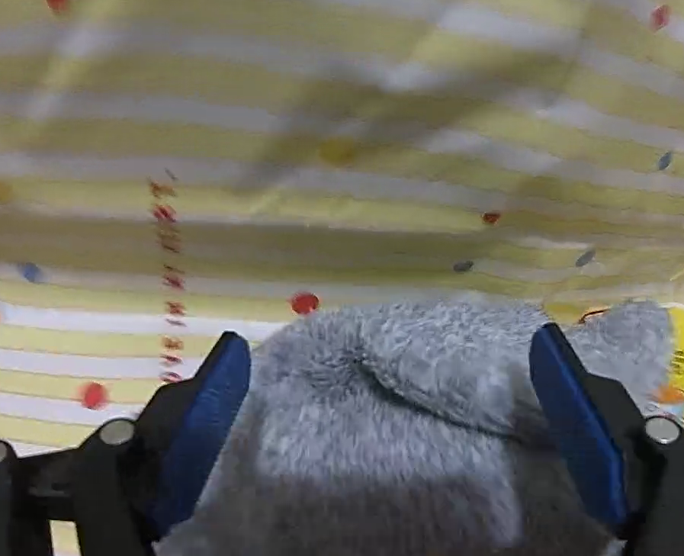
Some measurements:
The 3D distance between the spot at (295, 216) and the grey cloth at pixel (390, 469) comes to 12cm.
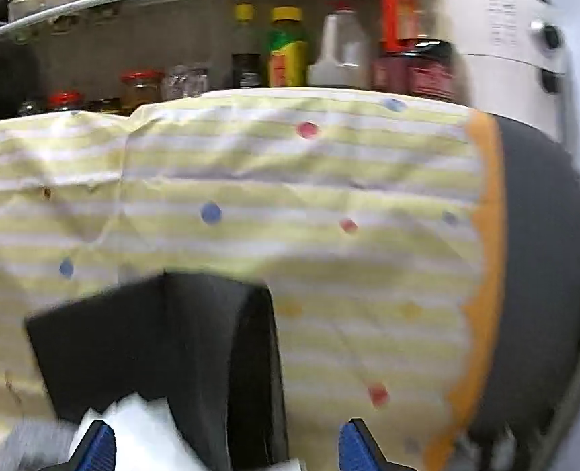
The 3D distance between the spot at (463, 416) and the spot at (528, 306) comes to 11cm.
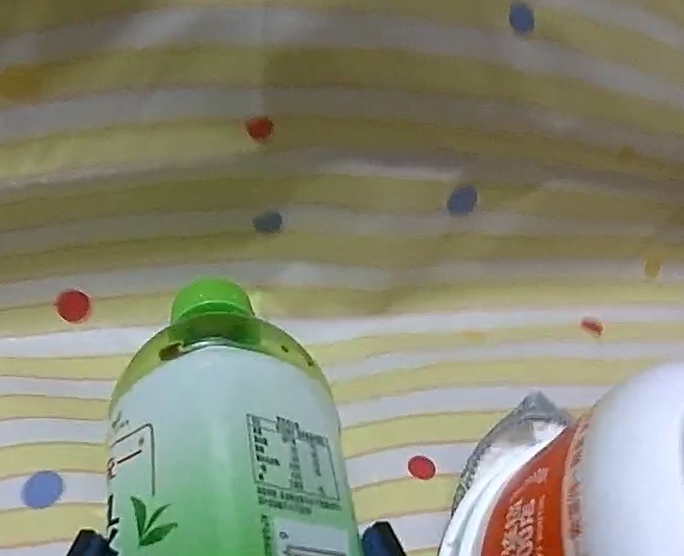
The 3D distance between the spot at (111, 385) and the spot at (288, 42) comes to 14cm.
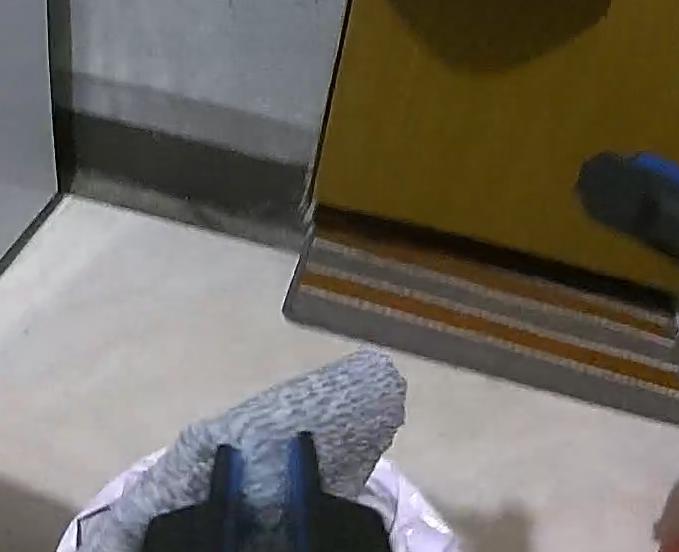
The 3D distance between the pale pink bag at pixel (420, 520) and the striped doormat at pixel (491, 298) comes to 67cm.
